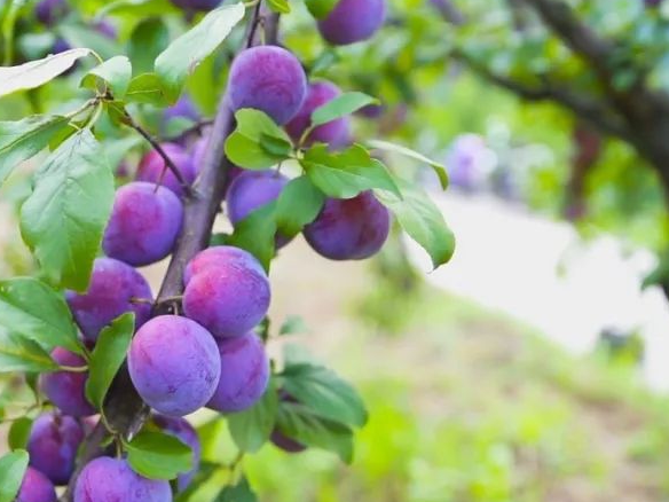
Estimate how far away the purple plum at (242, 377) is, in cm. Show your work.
Edge pixels: (250, 332), (233, 412)
True size ~ 4.3 cm
Size in the image = sqrt((250 - 233)**2 + (412 - 332)**2) = 82 px
Focal length ~ 820 px
Distance from the camera = focal length * true size / size in the image = 820 * 4.3 / 82 = 43.0 cm
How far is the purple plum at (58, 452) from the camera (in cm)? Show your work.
Edge pixels: (70, 416), (50, 481)
True size ~ 3.8 cm
Size in the image = sqrt((70 - 50)**2 + (481 - 416)**2) = 68 px
Distance from the camera = focal length * true size / size in the image = 820 * 3.8 / 68 = 45.8 cm
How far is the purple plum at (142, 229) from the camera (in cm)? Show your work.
Edge pixels: (156, 184), (132, 266)
True size ~ 4.5 cm
Size in the image = sqrt((156 - 132)**2 + (266 - 184)**2) = 85 px
Distance from the camera = focal length * true size / size in the image = 820 * 4.5 / 85 = 43.4 cm
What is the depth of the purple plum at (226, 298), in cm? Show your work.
Edge pixels: (225, 246), (225, 339)
True size ~ 4.5 cm
Size in the image = 339 - 246 = 93 px
Distance from the camera = focal length * true size / size in the image = 820 * 4.5 / 93 = 39.7 cm
